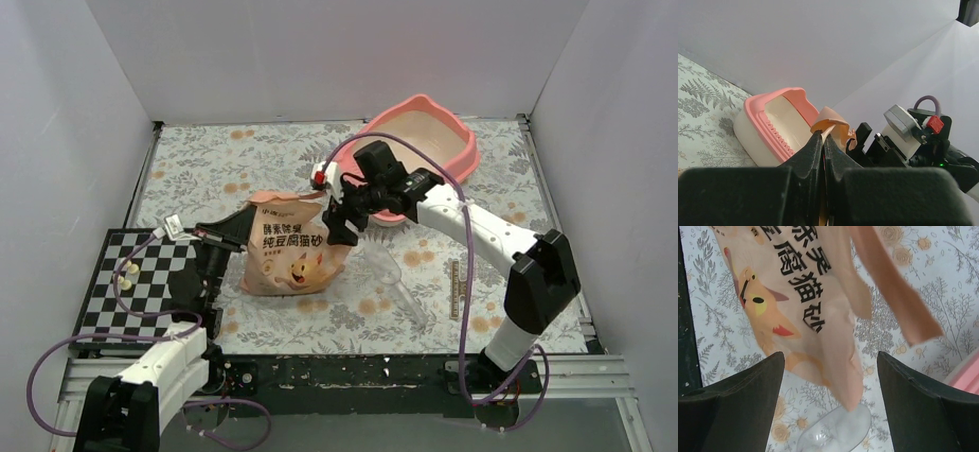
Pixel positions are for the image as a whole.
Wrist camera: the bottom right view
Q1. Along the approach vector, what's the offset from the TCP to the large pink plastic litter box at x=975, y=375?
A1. 2.3 cm.

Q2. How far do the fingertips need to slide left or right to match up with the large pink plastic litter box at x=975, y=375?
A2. 15.9 cm to the right.

